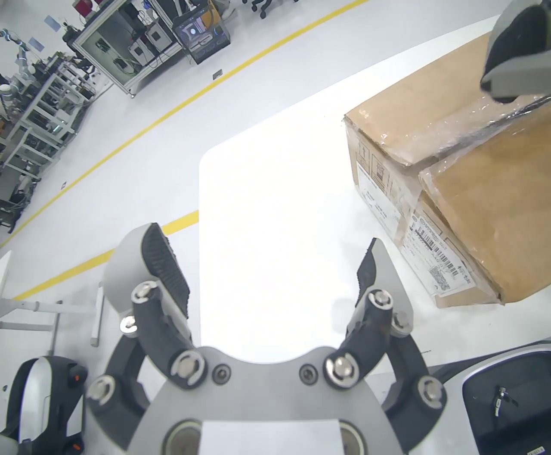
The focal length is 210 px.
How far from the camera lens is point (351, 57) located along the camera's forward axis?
134.6 cm

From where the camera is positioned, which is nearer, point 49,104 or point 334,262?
point 334,262

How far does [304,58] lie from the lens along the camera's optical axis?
5.060 ft

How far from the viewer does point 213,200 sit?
20.64 inches

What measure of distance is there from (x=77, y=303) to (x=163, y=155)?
1467mm

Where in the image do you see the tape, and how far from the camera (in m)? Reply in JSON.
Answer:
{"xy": [465, 134], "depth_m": 0.174}

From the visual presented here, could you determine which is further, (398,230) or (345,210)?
(345,210)

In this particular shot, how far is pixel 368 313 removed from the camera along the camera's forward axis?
78mm

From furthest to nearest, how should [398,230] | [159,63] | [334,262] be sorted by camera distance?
[159,63]
[334,262]
[398,230]

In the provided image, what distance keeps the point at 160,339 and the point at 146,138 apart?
262.5cm

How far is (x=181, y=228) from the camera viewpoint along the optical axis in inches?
55.85

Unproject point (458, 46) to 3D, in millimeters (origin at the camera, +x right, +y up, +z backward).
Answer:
(408, 391, -384)

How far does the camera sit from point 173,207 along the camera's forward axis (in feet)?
5.04

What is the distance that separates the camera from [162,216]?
5.102 feet

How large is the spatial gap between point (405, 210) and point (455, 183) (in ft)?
0.21

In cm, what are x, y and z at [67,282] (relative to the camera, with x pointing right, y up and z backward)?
(-187.7, -49.4, -182.2)

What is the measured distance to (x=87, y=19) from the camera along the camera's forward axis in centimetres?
217.2

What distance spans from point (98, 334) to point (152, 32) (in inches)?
128.03
